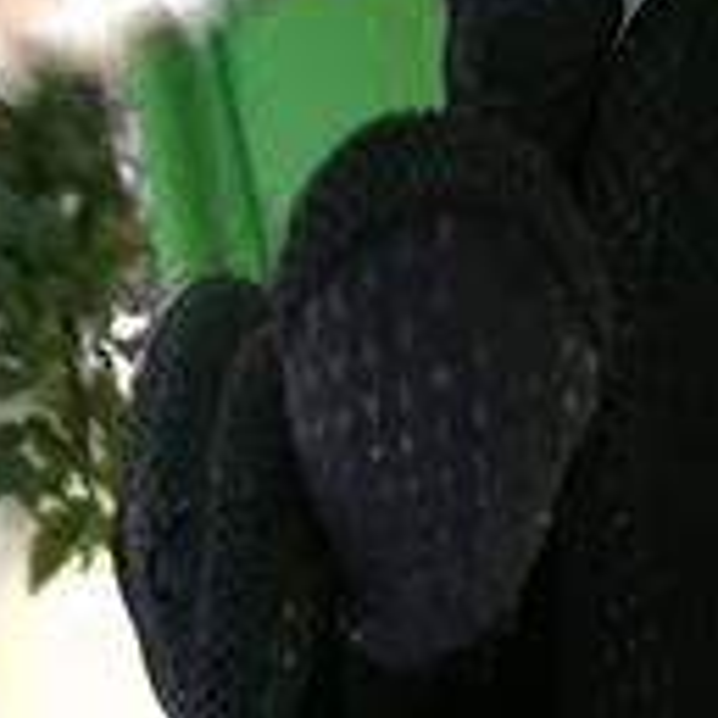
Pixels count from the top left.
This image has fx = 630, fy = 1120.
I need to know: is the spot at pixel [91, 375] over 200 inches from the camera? no
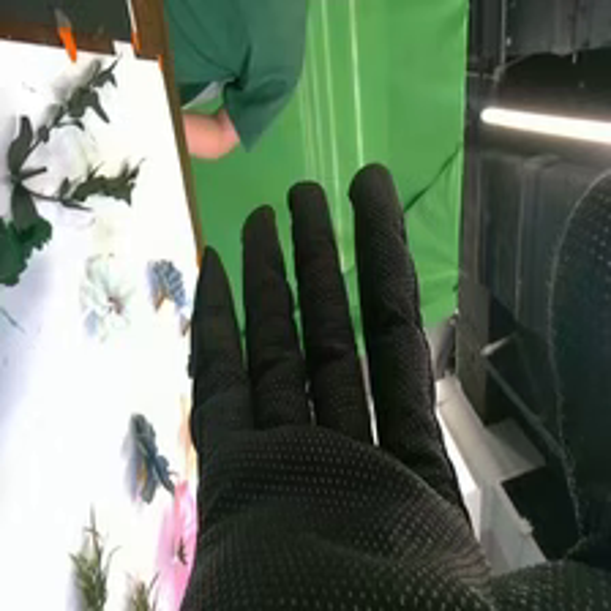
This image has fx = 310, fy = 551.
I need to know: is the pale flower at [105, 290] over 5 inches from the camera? yes
